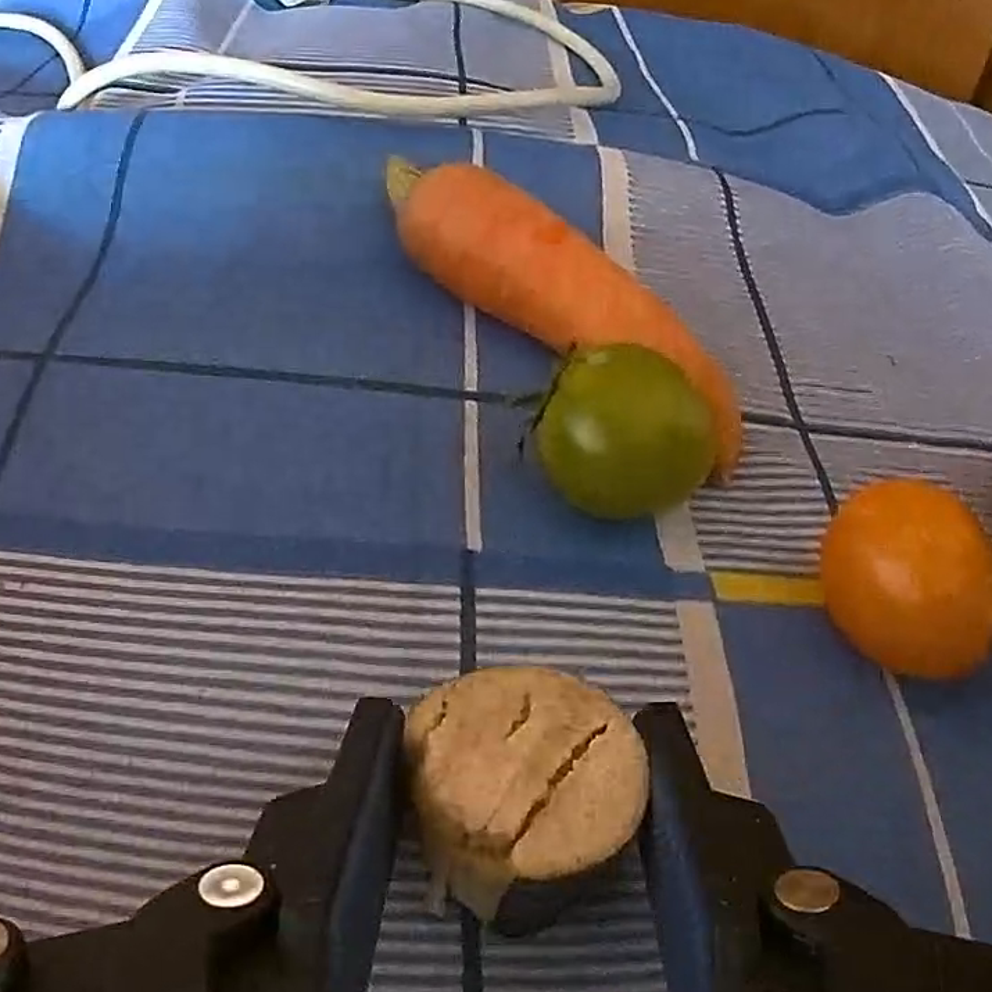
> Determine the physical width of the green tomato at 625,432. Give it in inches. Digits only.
1.3
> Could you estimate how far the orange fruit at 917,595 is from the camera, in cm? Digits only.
13.5
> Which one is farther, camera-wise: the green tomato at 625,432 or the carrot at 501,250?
carrot
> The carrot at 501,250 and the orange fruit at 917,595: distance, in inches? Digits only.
4.5
